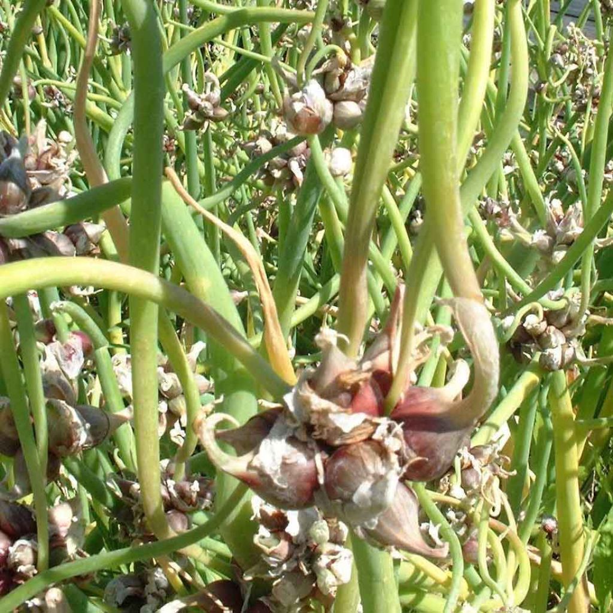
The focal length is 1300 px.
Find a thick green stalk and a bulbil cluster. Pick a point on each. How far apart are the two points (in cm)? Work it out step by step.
Thick green stalk: pixel (296, 245), depth ≈ 58.4 cm
Bulbil cluster: pixel (360, 434), depth ≈ 39.5 cm
Difference across the image ≈ 6.9 cm
Depth difference = 58.4 - 39.5 = 18.9 cm
Distance = sqrt(difference across the image^2 + depth difference^2) = sqrt(6.9^2 + 18.9^2) = 20.1 cm
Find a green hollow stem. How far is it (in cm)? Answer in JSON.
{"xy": [32, 375], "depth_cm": 46.1}
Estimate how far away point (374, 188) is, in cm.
38.8
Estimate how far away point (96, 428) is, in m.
0.53
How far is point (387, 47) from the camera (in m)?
0.37
